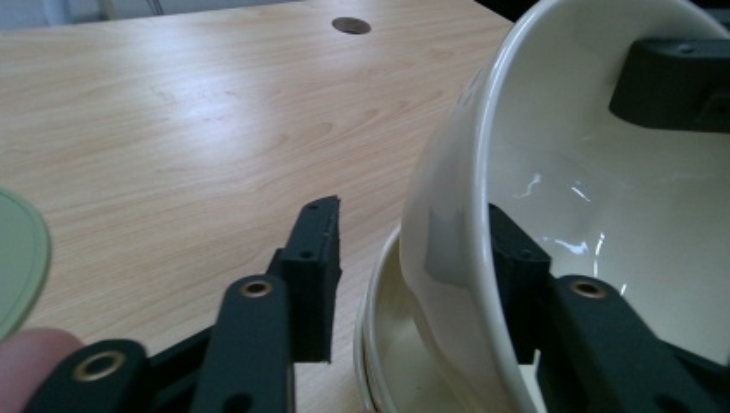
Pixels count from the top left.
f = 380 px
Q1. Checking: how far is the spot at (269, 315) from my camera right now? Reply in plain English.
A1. Measured from the camera, the spot at (269, 315) is 6.4 centimetres away.

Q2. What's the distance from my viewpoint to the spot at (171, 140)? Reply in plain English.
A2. The spot at (171, 140) sits 28.2 centimetres from the camera.

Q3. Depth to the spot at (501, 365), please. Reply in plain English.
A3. The range from the camera to the spot at (501, 365) is 6.3 centimetres.

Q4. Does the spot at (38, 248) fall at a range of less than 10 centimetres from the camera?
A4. no

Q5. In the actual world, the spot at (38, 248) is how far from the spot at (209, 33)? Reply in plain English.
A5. Between the spot at (38, 248) and the spot at (209, 33), the distance is 28.6 centimetres.

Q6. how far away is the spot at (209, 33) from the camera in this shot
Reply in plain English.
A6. Looking through the camera, the spot at (209, 33) is about 39.9 centimetres away.

